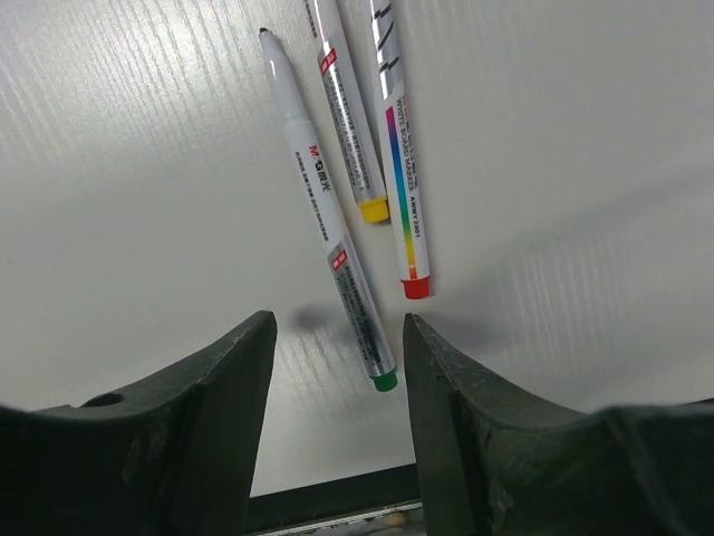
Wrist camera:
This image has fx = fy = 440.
Operator: Compute the depth of the spot at x=569, y=143 in camera coordinates. [meters]
Robot: 0.142
Operator: In this picture, how far from the camera is the spot at x=249, y=191, in meters?
Robot: 0.152
Operator: Estimate depth: the spot at x=561, y=142. [meters]
Robot: 0.142
Operator: Which of the spot at x=679, y=79 and the spot at x=312, y=392 is the camera farther from?
Robot: spot at x=312, y=392
Operator: Q: distance between the spot at x=272, y=352 and the spot at x=569, y=143, in meters?
Robot: 0.119
Operator: Find the distance between the spot at x=272, y=352 and the camera. [meters]
Robot: 0.145
